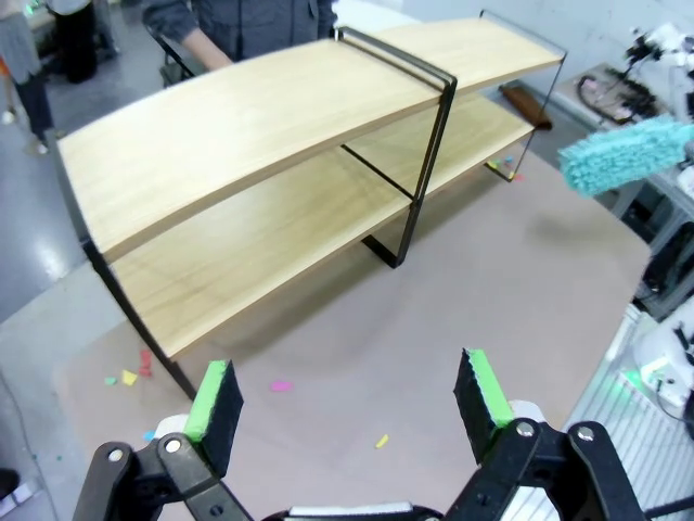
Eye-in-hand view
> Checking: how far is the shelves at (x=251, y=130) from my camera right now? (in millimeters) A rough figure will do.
About 343 millimeters from the camera.
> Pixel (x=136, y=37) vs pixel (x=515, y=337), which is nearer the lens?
Pixel (x=515, y=337) is closer.
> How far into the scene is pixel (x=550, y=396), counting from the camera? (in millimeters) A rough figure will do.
Somewhere near 564 millimeters.
